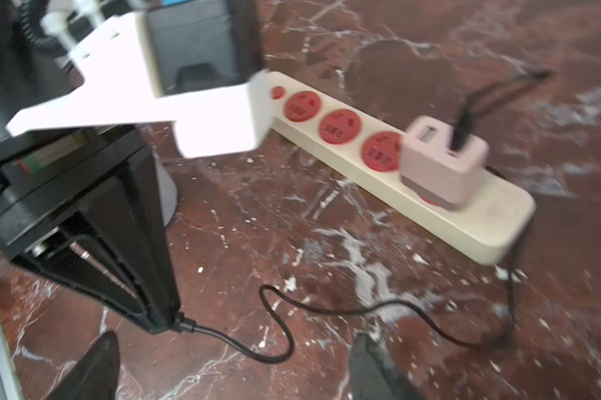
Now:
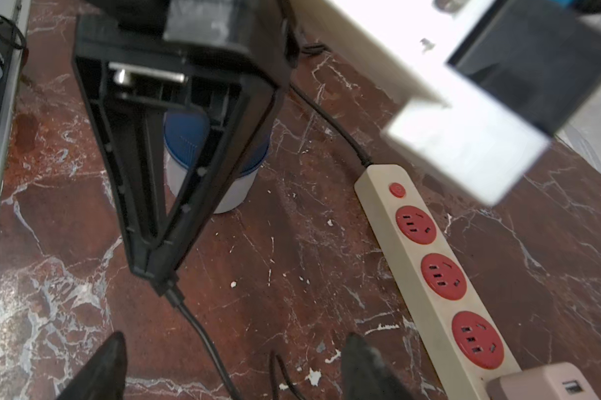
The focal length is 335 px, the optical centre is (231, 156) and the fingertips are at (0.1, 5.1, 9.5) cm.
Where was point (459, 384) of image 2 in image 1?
[394, 195]
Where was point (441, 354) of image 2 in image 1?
[372, 184]
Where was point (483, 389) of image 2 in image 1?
[403, 185]
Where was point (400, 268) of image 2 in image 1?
[313, 147]
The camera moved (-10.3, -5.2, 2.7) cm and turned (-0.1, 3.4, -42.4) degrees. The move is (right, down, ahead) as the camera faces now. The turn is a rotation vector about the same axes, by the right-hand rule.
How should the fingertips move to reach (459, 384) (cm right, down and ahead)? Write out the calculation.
Match in image 1: (394, 195)
Lens distortion: small
With the camera's turn undone = (394, 195) rotated by (0.1, -3.4, 42.4) degrees = (305, 284)
Disparity in x = 305 − 459 = -154 px
Pixels from centre = 305 − 231 = 74 px
Depth = (focal length × move right − pixels from centre × move ahead) ÷ disparity = (335 × (-10.3) − 74 × 2.7) ÷ (-154) = (-3450.5 − 199.8) ÷ (-154) = -3650.3 ÷ (-154) = 23.7 cm
Right of the camera ≈ 16.2 cm
Down from the camera ≈ 15.1 cm
From the fingertips = (right, down, depth) − fingertips = (16.2, 15.1, 23.7) − (0.1, 5.1, 9.5) = (16.1, 10.0, 14.2) cm
If I closed now, would that point be between the fingertips? no
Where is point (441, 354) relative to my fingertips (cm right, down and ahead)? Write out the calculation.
Match in image 1: (372, 184)
Lens distortion: small
With the camera's turn undone = (372, 184) rotated by (0.1, -3.4, 42.4) degrees = (297, 262)
Disparity in x = 297 − 441 = -144 px
Pixels from centre = 297 − 231 = 66 px
Depth = (focal length × move right − pixels from centre × move ahead) ÷ disparity = (335 × (-10.3) − 66 × 2.7) ÷ (-144) = (-3450.5 − 178.2) ÷ (-144) = -3628.7 ÷ (-144) = 25.2 cm
Right of the camera ≈ 15.9 cm
Down from the camera ≈ 13.9 cm
From the fingertips = (right, down, depth) − fingertips = (15.9, 13.9, 25.2) − (0.1, 5.1, 9.5) = (15.8, 8.8, 15.7) cm
If I closed now, would that point be between the fingertips? no
